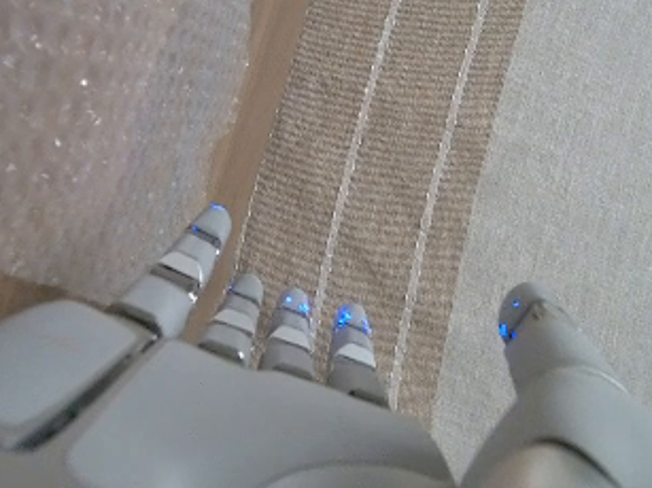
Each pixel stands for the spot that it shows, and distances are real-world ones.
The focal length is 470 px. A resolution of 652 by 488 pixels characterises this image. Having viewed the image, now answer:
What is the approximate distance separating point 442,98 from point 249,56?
1.002 feet

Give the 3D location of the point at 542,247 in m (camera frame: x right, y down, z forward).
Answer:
(0.276, 0.004, 0.596)

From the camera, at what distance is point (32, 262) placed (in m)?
0.162

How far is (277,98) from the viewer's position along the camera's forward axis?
563 millimetres

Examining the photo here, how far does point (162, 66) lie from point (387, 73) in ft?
1.417

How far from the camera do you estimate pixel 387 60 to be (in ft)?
1.985

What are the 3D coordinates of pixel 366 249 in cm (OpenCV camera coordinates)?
(5.0, 0.7, 57.8)

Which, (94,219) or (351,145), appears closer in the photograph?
(94,219)

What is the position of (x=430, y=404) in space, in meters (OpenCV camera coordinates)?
(0.127, 0.181, 0.567)

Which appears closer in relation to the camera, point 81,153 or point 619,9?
point 81,153

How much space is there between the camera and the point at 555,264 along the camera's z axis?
0.595 m

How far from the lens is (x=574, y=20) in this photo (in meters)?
0.631

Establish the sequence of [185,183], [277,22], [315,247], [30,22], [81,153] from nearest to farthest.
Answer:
[30,22] → [81,153] → [185,183] → [277,22] → [315,247]

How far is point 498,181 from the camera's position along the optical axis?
1.969 feet

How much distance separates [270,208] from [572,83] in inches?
16.66

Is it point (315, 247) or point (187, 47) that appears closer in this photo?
point (187, 47)

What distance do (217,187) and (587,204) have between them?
476mm

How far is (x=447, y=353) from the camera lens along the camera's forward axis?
0.572 meters

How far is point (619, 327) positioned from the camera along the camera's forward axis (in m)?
0.593

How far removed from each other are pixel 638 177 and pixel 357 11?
1.365 feet

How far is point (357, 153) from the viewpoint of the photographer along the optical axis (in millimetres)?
589

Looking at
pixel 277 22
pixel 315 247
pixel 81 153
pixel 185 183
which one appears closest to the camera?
pixel 81 153

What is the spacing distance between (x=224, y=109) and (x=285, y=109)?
25.2 cm
